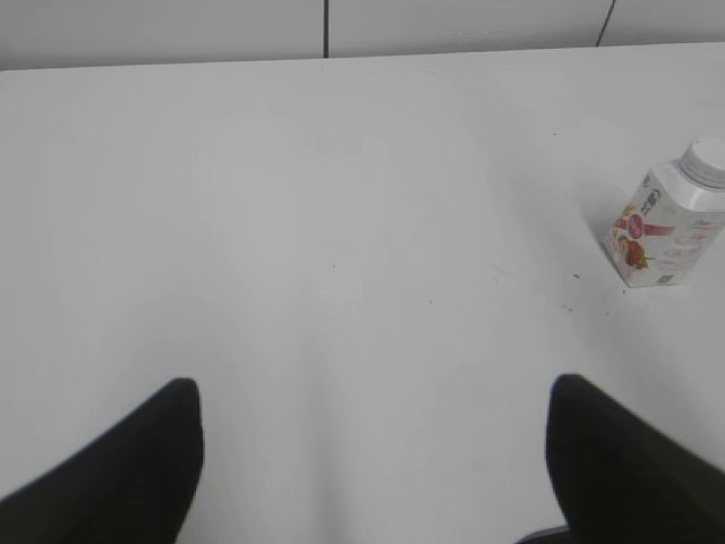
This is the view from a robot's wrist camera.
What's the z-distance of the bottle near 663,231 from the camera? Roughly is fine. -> Approx. 39 cm
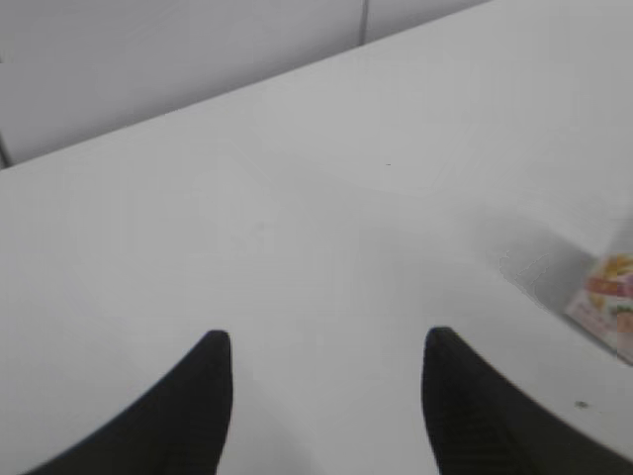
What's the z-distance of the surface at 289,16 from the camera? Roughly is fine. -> Approx. 48 cm
